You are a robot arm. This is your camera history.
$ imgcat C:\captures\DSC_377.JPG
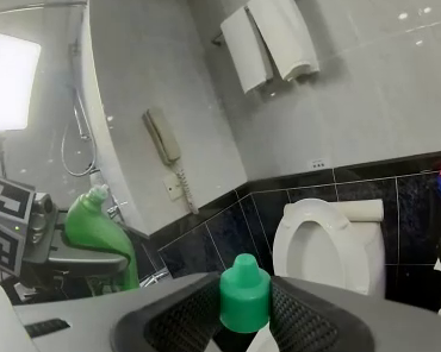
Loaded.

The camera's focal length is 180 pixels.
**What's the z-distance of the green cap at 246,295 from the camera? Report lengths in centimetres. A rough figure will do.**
9 cm

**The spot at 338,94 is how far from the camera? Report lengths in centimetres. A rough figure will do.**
53 cm

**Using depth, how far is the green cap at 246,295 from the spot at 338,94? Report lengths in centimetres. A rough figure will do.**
69 cm

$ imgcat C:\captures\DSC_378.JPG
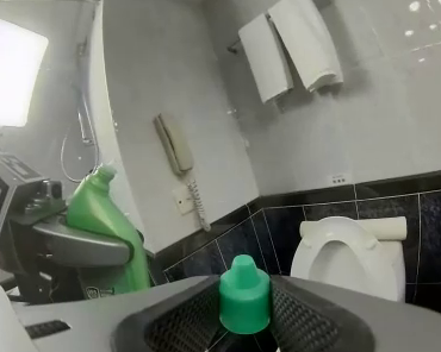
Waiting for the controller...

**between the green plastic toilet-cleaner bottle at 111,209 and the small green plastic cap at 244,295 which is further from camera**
The green plastic toilet-cleaner bottle

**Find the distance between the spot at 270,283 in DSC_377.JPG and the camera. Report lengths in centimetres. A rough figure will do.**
9 cm

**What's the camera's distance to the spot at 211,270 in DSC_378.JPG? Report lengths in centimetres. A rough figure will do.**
65 cm

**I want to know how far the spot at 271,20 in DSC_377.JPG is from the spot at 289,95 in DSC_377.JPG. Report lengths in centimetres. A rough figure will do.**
30 cm

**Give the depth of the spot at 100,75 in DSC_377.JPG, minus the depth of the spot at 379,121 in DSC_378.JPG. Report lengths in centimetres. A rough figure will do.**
12 cm

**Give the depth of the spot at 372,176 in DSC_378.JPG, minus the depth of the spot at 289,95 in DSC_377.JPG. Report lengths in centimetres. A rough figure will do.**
-15 cm

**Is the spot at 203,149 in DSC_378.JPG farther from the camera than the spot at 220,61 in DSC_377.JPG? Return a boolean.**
False

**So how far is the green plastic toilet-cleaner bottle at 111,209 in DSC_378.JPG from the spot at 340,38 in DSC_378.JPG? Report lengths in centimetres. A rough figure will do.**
80 cm

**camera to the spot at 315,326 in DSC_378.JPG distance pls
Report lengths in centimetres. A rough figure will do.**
5 cm

